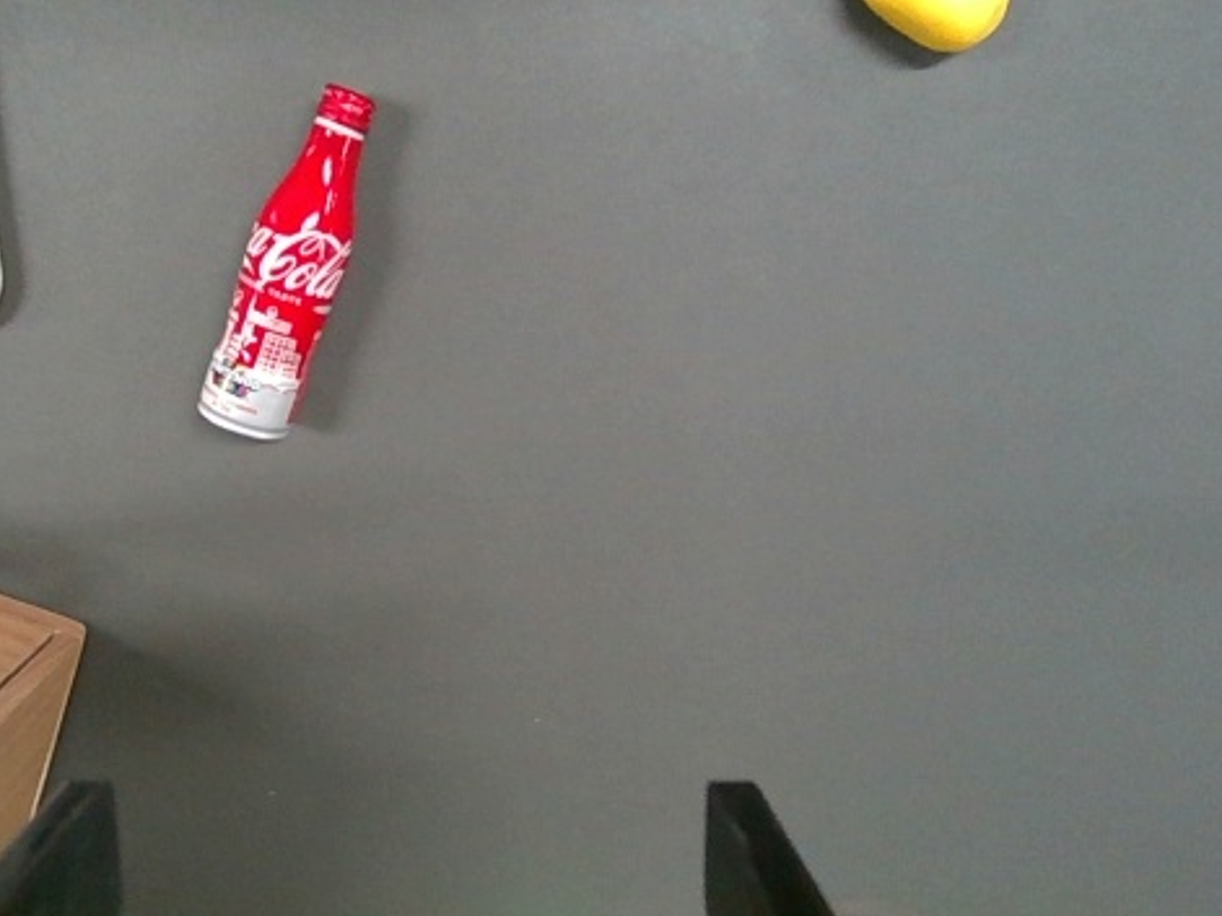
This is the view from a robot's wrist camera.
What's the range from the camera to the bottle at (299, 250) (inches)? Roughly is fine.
Depth: 20 in.

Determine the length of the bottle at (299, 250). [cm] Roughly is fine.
It measures roughly 19 cm.

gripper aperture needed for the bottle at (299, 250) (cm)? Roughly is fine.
Approximately 5 cm.

